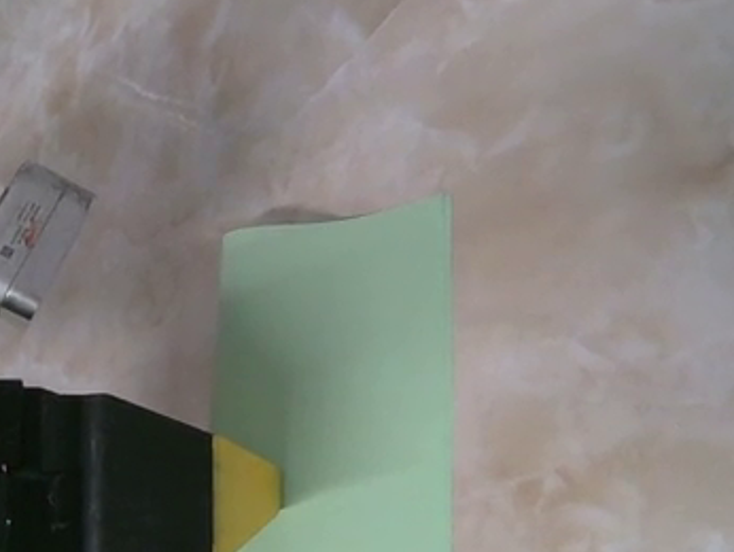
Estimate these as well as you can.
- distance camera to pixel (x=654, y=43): 21.9 centimetres
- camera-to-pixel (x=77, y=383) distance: 39.3 centimetres
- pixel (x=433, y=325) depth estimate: 24.9 centimetres
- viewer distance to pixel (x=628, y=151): 21.7 centimetres
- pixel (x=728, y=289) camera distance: 19.1 centimetres
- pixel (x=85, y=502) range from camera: 20.5 centimetres
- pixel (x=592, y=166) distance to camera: 22.3 centimetres
